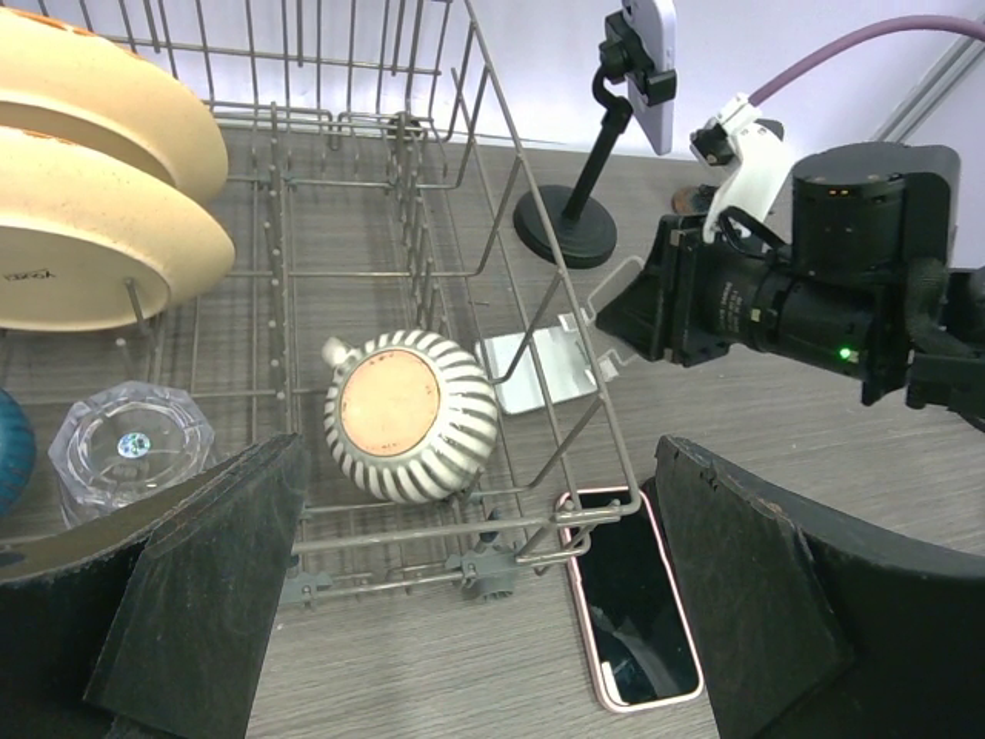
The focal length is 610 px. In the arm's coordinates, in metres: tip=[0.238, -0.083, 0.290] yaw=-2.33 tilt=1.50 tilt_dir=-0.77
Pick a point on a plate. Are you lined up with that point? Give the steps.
Plate: pixel (80, 88)
Spot straight below the gripper: (373, 661)
Error right in the picture ≈ -0.194 m
Error up in the picture ≈ 0.229 m
Picture right, in the arm's axes = (cos(yaw), sin(yaw)) = (cos(-2.33), sin(-2.33)) = (-0.688, -0.725)
Picture up, in the arm's axes = (-sin(yaw), cos(yaw)) = (0.725, -0.688)
Move = error right × picture right + error up × picture up = -0.194 × (-0.688, -0.725) + 0.229 × (0.725, -0.688) = (0.299, -0.017) m
New position = tip + move = (0.238, -0.083) + (0.299, -0.017) = (0.537, -0.100) m
Distance to move = √(0.299² + (-0.017)²) = 0.299 m
Lined up (within 0.02 m)? 0.299 ≥ 0.02, so no
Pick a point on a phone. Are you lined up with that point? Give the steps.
Phone: pixel (644, 665)
Spot straight below the gripper: (373, 661)
Error right in the picture ≈ 0.176 m
Error up in the picture ≈ 0.002 m
Picture right, in the arm's axes = (cos(yaw), sin(yaw)) = (cos(-2.33), sin(-2.33)) = (-0.688, -0.725)
Picture up, in the arm's axes = (-sin(yaw), cos(yaw)) = (0.725, -0.688)
Move = error right × picture right + error up × picture up = 0.176 × (-0.688, -0.725) + 0.002 × (0.725, -0.688) = (-0.120, -0.129) m
New position = tip + move = (0.238, -0.083) + (-0.120, -0.129) = (0.118, -0.212) m
Distance to move = √((-0.120)² + (-0.129)²) = 0.176 m
Lined up (within 0.02 m)? 0.176 ≥ 0.02, so no
